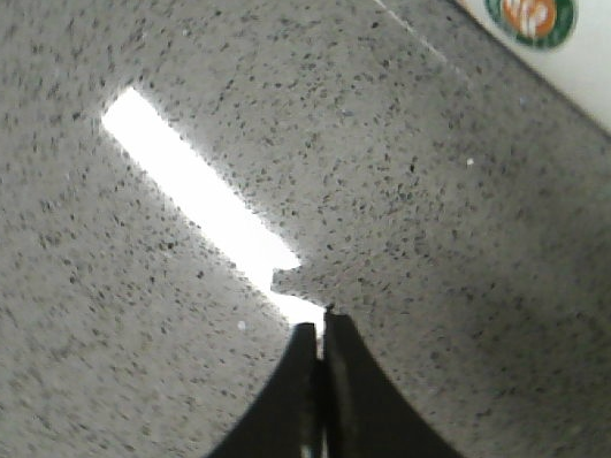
In the real scene, point (314, 337) and point (444, 106) are separated by 149 millimeters, point to point.
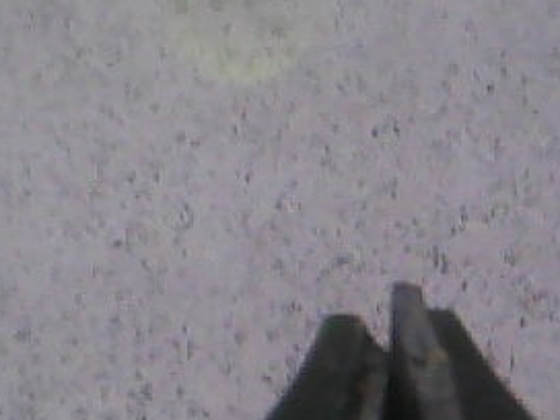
In the real scene, point (266, 361) and point (204, 285) are separated by 35 millimeters, point to point.
